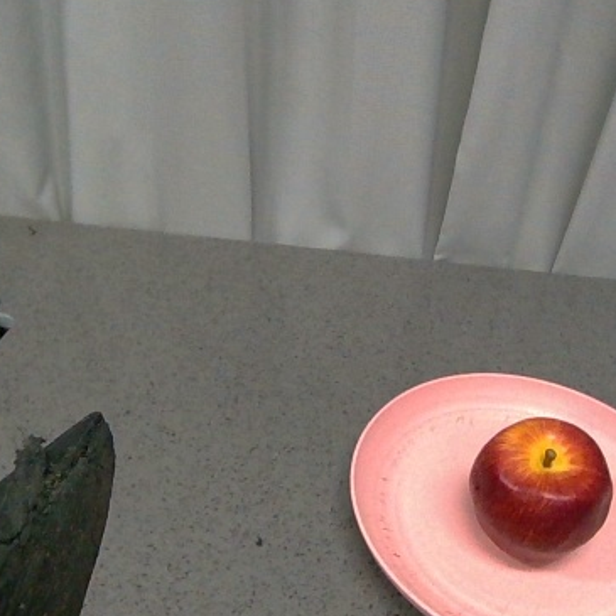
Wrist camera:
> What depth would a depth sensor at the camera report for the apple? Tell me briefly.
The depth at the apple is 37.5 centimeters.
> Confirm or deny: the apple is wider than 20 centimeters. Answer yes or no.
no
